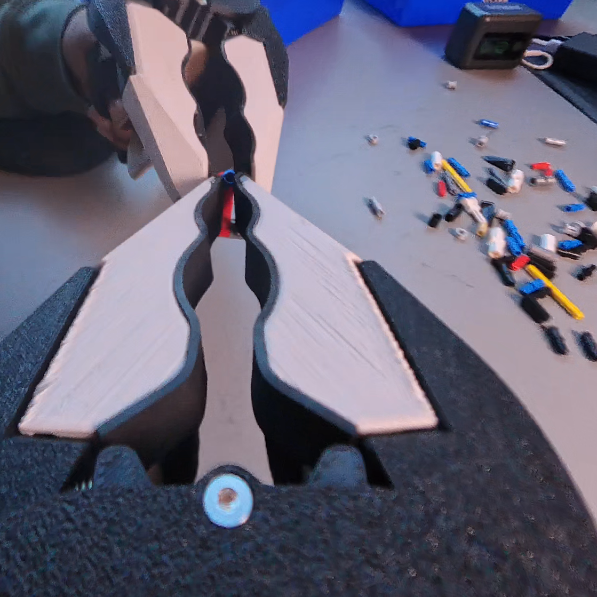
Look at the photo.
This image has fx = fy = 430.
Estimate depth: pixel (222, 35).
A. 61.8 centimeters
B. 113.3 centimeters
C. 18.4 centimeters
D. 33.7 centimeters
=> C. 18.4 centimeters
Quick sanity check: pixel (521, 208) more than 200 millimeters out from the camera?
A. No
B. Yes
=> B. Yes
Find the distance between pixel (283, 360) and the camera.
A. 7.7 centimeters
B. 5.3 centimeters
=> A. 7.7 centimeters
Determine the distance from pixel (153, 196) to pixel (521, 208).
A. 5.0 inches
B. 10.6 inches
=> B. 10.6 inches
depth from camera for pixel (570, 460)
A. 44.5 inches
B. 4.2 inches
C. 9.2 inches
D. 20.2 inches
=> C. 9.2 inches
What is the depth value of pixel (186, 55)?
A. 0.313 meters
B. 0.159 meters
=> B. 0.159 meters
